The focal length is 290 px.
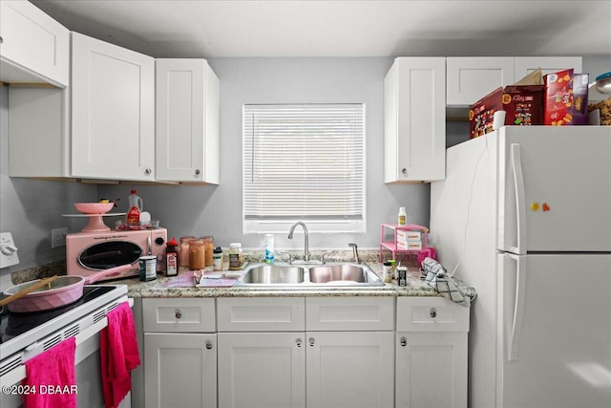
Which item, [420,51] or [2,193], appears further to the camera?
[420,51]

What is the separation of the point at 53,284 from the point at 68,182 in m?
0.88

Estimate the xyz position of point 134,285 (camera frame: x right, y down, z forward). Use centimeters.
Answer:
(-98, 47, 167)

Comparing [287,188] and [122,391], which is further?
[287,188]

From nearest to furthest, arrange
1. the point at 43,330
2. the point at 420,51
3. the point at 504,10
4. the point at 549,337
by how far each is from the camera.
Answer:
the point at 43,330 → the point at 549,337 → the point at 504,10 → the point at 420,51

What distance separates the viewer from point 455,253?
1822 mm

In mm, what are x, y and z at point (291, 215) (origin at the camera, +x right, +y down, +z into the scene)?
(-109, 90, 2287)

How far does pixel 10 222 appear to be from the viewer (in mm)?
1572

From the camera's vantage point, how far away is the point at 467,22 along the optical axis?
1.80m

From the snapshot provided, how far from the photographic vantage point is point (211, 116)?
2061 mm

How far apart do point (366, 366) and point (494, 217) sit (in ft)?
3.40

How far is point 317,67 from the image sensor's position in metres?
2.23

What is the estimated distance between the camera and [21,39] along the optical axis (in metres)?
1.32

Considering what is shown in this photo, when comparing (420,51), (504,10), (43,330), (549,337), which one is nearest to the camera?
(43,330)

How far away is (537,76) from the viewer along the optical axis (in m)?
1.61

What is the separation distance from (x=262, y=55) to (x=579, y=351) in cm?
259

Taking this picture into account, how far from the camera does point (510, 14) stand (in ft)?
5.66

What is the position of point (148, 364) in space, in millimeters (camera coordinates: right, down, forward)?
(-852, 870, 1577)

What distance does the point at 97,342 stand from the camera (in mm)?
1380

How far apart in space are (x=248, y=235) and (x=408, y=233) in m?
1.18

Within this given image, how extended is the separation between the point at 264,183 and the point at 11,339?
1594 mm

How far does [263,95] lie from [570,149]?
6.20ft

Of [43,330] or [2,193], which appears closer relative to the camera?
[43,330]
